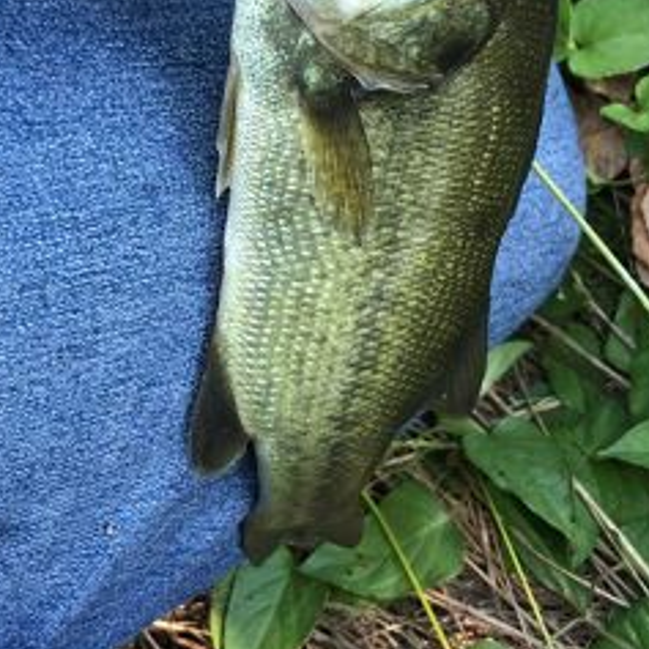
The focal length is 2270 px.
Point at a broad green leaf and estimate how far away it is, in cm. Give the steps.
Location: (382, 557)
Edges: (308, 576), (453, 521)
Size in the image = sqrt((453 - 308)^2 + (576 - 521)^2) = 155 px
True size ≈ 4.6 cm
Distance = focal length * true size / size in the image = 2270 * 4.6 / 155 = 67.4 cm
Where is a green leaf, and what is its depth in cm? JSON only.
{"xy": [266, 622], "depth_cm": 67.2}
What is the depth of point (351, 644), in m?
0.700
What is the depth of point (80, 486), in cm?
49.3
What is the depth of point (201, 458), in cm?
51.6
